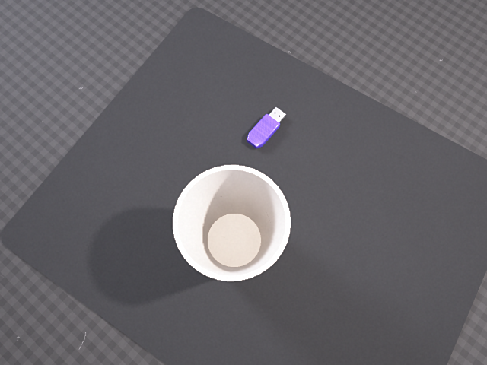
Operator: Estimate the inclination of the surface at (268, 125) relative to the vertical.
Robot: 90 degrees
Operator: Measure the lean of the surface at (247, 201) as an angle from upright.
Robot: 7 degrees
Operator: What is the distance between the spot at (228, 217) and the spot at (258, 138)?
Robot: 7.8 cm
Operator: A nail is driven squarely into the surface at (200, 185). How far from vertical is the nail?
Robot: 82 degrees
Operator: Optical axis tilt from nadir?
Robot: 17 degrees
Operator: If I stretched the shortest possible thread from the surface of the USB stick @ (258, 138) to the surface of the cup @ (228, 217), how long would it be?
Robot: 6.0 cm
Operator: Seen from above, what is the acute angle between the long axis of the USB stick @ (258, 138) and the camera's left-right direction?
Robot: 51 degrees
